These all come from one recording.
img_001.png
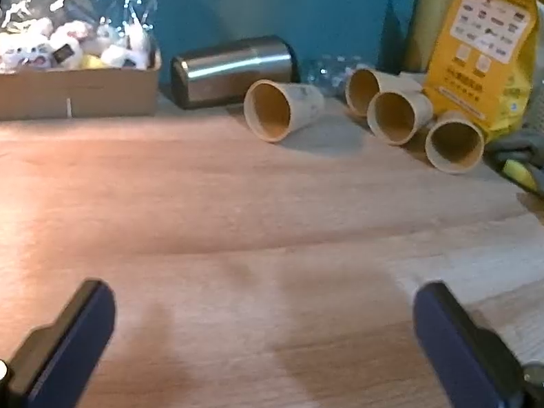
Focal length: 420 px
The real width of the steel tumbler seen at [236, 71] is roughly eight centimetres.
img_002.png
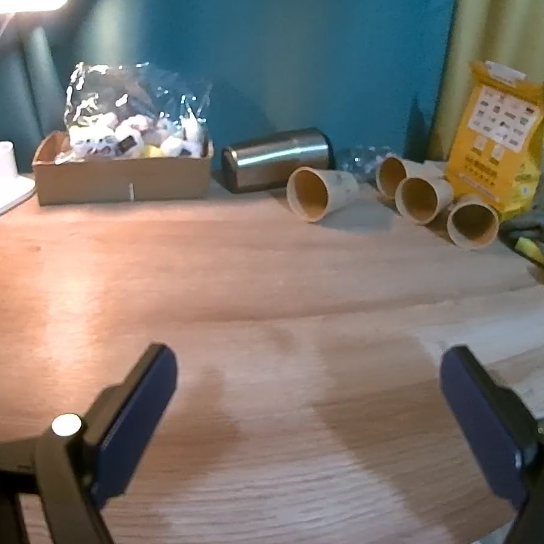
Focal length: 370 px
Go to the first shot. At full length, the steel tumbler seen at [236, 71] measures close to seventeen centimetres.
